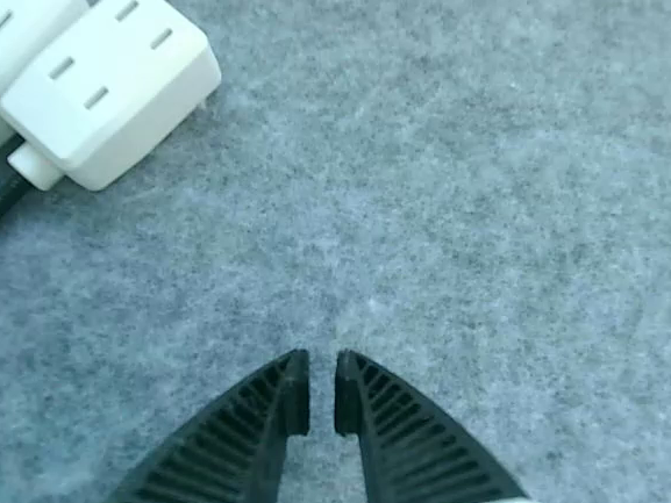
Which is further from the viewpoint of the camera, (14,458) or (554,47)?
(554,47)

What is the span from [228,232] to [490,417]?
3.24 inches

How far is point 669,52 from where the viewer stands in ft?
0.52

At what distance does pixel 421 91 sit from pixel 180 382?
0.10 metres

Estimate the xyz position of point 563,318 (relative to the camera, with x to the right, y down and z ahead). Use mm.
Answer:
(60, 18, 137)

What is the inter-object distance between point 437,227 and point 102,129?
0.09 metres

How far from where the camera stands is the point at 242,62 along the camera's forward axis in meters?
0.15

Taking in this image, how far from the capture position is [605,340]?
0.445 ft

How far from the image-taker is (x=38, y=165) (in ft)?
0.43

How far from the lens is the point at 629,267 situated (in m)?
0.14

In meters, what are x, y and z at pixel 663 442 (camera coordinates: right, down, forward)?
(0.083, 0.048, 0.130)

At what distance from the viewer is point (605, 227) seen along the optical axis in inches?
5.63

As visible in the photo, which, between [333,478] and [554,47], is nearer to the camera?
[333,478]

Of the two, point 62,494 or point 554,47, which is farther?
point 554,47

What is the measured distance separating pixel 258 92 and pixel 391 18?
1.81 inches

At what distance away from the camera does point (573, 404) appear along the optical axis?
13.2 cm

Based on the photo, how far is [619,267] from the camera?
140 millimetres
